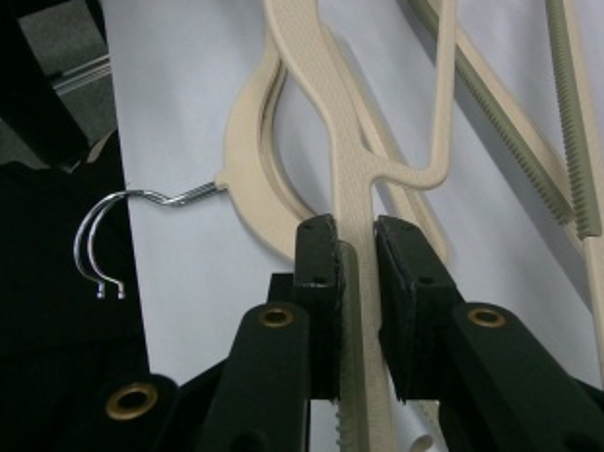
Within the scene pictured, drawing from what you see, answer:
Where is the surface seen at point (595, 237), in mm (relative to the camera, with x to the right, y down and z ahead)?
(93, 4, 130)

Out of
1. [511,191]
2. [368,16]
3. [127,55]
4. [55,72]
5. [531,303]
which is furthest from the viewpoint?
[55,72]

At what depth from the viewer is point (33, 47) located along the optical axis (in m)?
1.47

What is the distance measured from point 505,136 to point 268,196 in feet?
0.35

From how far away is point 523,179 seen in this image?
0.17m

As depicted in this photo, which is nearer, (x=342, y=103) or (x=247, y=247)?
(x=342, y=103)

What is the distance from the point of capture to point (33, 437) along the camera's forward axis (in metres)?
0.23

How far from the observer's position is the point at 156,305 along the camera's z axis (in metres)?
0.18

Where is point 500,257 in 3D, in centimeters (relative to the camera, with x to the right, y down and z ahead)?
(7.6, 1.2, 15.9)

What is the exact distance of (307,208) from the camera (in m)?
0.19

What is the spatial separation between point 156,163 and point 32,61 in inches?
13.08

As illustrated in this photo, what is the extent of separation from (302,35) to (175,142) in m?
0.13

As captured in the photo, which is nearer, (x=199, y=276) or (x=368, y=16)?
(x=199, y=276)

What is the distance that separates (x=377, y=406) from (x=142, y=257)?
149mm

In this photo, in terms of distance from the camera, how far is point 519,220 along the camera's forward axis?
0.16 meters

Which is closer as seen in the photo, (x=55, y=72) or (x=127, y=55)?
(x=127, y=55)

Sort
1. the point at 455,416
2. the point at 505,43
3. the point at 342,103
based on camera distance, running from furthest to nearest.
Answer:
the point at 505,43, the point at 342,103, the point at 455,416

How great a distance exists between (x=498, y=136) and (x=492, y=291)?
72 mm

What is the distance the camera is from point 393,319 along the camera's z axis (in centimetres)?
8.1

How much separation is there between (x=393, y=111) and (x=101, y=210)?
0.15 metres

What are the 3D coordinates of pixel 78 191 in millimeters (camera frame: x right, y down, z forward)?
(-179, -28, 345)

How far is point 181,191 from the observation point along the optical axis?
0.21 meters

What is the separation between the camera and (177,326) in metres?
0.18
